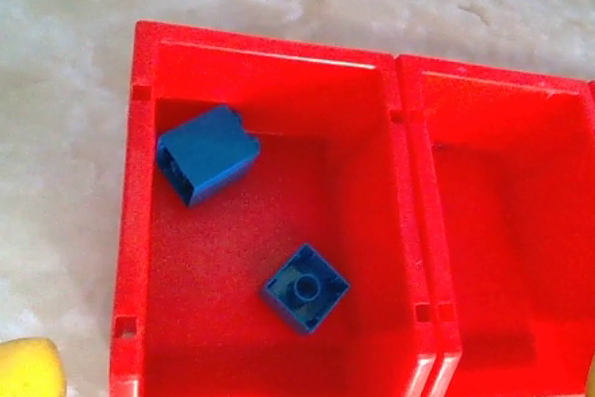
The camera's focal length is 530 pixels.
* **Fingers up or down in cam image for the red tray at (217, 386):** down
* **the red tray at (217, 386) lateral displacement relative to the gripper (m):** left 0.050
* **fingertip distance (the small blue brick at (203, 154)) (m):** 0.175
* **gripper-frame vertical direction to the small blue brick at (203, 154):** down
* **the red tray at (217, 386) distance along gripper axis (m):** 0.110
